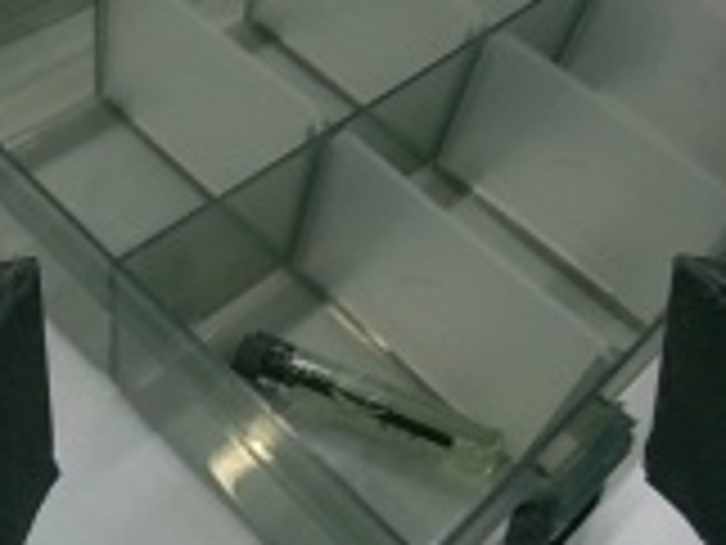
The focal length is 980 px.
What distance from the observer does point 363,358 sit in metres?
0.20

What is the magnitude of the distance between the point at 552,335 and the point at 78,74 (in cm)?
12.8

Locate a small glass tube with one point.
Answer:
(367, 398)

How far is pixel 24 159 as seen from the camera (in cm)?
20.7

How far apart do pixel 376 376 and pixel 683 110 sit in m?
0.10

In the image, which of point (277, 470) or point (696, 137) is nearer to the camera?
point (277, 470)

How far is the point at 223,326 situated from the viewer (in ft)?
0.63

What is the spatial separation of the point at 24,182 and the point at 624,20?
147mm

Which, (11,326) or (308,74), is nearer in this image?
(11,326)

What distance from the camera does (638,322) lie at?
214 mm

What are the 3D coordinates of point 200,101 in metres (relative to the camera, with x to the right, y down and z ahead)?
(-0.033, -0.035, 0.197)

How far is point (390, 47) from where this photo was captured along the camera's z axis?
0.23m

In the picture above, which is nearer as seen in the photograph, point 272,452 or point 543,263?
point 272,452

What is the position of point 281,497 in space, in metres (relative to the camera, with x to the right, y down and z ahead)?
(-0.013, 0.036, 0.157)

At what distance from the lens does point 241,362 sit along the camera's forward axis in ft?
0.61

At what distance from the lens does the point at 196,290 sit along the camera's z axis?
0.18 metres

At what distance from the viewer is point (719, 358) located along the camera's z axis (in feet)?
0.30

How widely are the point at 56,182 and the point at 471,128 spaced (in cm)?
9.1
